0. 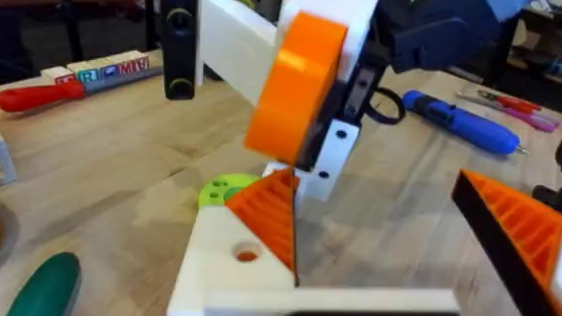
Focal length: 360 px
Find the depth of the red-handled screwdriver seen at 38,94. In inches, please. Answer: ~19.0 in
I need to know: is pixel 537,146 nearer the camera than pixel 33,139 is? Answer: No
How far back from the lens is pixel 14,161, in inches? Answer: ~16.0 in
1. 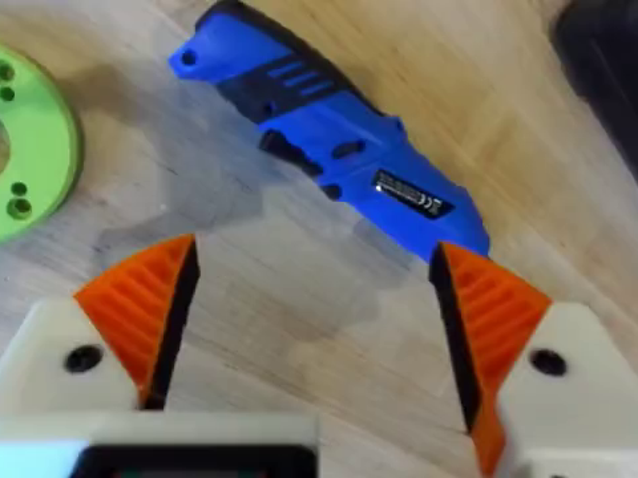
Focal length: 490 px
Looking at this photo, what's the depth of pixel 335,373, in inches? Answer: ~12.5 in
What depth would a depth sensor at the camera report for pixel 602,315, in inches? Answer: ~15.6 in
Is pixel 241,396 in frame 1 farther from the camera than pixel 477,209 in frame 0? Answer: Yes
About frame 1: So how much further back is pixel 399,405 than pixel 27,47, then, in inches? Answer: ~5.1 in
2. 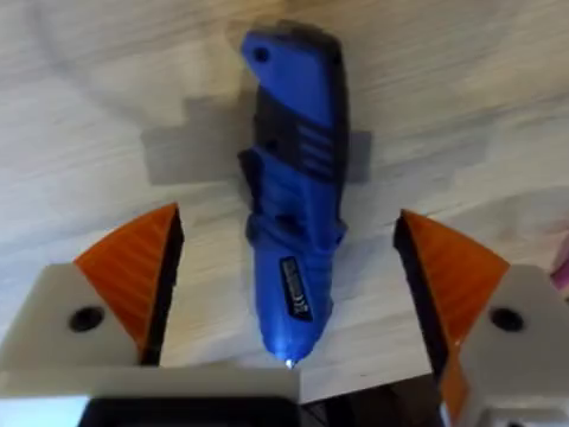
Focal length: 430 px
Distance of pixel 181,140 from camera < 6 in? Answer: No
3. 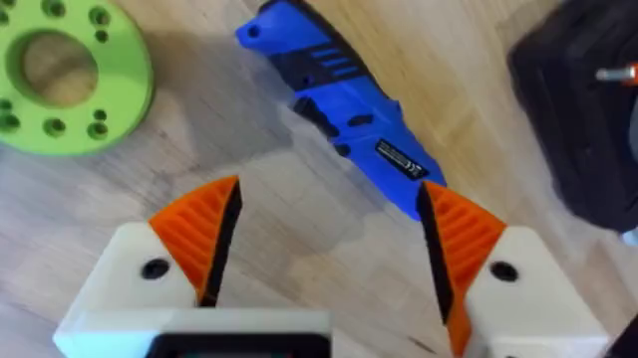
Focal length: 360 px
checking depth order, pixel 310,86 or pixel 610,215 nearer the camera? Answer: Pixel 310,86
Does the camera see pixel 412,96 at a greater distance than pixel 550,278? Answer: Yes
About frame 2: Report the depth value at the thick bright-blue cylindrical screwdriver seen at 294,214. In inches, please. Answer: ~8.7 in
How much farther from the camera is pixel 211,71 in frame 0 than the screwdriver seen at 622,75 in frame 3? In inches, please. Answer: 15.5 in
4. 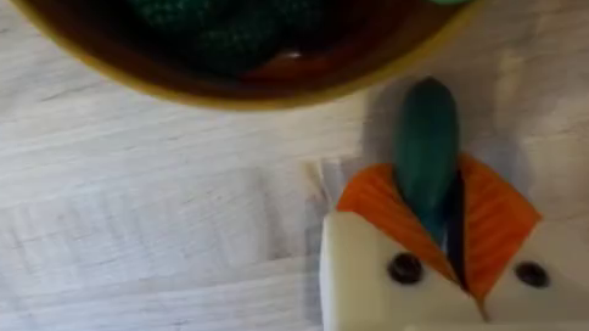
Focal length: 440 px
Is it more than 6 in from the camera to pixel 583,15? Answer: Yes
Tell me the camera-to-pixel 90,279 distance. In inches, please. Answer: ~8.5 in
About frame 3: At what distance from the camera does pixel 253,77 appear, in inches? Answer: ~9.4 in
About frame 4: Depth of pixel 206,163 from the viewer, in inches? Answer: ~8.3 in
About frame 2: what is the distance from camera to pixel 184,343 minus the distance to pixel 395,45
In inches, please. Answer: ~4.3 in
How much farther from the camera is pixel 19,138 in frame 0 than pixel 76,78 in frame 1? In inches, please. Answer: 8.6 in
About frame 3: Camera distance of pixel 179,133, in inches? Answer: ~9.1 in
